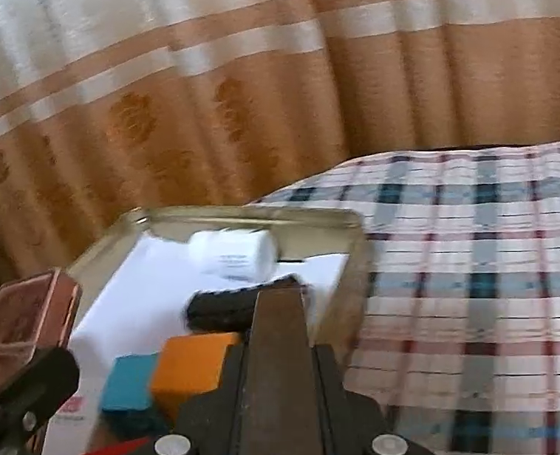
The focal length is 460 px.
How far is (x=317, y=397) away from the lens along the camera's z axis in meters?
0.093

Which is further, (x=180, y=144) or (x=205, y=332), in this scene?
(x=180, y=144)

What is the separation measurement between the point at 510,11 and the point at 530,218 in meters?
0.207

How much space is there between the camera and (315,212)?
11.92 inches

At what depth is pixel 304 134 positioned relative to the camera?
546 millimetres

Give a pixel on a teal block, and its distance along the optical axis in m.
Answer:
[129, 382], 0.218 m

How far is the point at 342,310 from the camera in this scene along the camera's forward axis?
9.23 inches

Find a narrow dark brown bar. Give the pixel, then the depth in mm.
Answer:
(281,390), 94 mm

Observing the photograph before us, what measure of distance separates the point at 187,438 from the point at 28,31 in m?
0.726

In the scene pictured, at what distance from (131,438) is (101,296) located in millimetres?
138

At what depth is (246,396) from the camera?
9.3cm

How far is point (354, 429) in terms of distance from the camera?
82mm

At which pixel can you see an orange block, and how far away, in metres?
(192, 371), 0.209 metres

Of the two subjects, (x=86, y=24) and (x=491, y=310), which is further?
(x=86, y=24)

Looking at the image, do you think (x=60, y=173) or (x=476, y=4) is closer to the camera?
(x=476, y=4)

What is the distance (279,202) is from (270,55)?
0.724ft

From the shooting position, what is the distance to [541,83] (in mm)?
380

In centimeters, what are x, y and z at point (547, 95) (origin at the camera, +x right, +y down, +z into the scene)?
(26.7, -13.3, 38.3)

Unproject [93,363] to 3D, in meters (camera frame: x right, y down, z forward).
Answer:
(-0.125, 0.091, 0.277)

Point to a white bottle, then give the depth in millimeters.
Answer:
(234, 253), 304 millimeters

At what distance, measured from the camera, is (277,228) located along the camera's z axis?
322 millimetres
